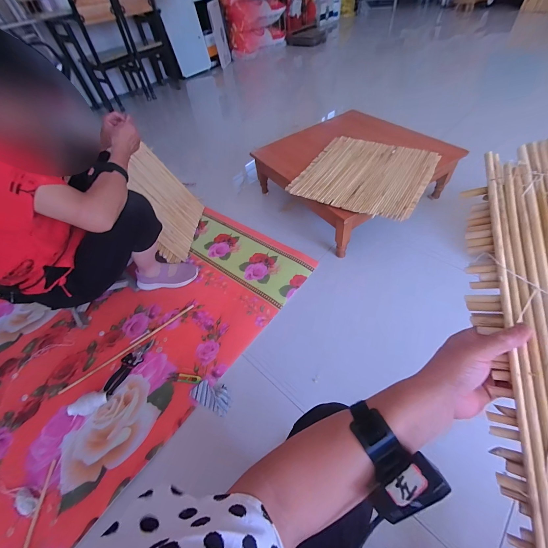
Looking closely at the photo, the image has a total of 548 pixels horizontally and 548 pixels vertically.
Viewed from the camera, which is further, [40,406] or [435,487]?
[40,406]

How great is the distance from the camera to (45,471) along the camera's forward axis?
72.8 centimetres

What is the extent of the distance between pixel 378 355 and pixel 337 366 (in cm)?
13.1

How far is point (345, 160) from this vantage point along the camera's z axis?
1116mm

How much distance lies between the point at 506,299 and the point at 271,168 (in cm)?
109.2

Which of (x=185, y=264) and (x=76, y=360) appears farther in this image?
(x=185, y=264)

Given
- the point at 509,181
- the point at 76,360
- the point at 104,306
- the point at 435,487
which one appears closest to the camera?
the point at 435,487

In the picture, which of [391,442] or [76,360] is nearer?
[391,442]

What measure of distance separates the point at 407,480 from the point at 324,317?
688 mm

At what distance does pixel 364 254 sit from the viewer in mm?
1154

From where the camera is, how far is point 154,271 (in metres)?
1.07

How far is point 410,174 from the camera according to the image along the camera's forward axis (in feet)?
3.27

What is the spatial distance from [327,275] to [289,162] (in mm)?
595

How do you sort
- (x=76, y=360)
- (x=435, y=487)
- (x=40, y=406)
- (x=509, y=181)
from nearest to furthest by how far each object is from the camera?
(x=435, y=487)
(x=509, y=181)
(x=40, y=406)
(x=76, y=360)

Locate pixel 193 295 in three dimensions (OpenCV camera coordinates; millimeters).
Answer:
(-336, 91, 1076)

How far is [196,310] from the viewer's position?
1028 millimetres

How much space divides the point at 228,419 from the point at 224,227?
0.88 m

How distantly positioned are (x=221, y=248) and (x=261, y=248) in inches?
7.96

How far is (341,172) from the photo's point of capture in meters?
1.06

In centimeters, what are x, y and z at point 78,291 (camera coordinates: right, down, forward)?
(-65.2, 6.0, 85.8)

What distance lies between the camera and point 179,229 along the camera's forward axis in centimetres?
124.4

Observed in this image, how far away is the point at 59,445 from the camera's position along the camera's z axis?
2.553ft

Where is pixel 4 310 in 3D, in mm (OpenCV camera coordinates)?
(-1206, 161, 1150)
